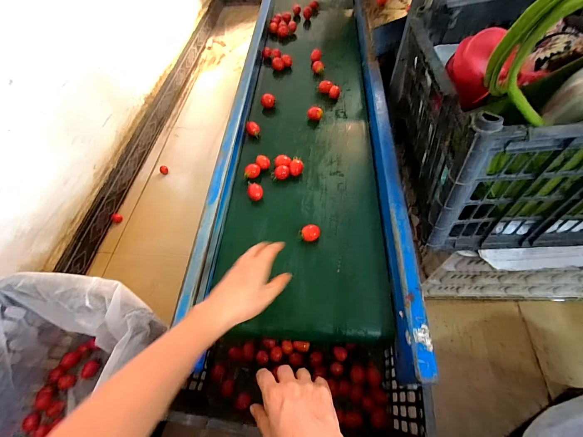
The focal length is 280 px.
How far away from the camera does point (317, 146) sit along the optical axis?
2.142 feet

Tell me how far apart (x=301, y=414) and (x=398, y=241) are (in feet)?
0.944

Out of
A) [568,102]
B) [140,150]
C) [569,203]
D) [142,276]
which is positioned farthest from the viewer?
[140,150]

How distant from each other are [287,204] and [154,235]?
0.534m

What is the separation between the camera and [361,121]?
0.682m

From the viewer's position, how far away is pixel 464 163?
1.203 ft

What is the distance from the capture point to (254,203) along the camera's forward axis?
587 millimetres

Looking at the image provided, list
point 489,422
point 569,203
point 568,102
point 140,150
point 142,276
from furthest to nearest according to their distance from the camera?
point 140,150 → point 142,276 → point 489,422 → point 569,203 → point 568,102

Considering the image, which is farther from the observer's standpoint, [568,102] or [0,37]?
[0,37]

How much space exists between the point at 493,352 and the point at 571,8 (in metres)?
0.724

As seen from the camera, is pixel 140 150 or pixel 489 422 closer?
pixel 489 422

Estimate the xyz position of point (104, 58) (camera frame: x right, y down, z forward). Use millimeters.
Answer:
(-601, -513, 901)

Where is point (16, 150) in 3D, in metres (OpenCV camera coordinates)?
(-0.654, -0.161, 0.668)

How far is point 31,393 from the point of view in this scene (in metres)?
0.605

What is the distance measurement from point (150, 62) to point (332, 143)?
923 mm

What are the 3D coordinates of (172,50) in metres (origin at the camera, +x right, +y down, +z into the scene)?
(-0.522, -0.741, 1.234)

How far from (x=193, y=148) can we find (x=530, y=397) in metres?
1.226

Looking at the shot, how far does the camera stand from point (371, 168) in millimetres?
613

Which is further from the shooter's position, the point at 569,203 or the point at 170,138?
the point at 170,138

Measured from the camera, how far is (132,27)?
1.004 m

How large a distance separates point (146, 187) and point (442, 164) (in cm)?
94.5

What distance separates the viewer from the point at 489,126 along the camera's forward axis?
322 millimetres

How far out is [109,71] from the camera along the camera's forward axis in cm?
91.8
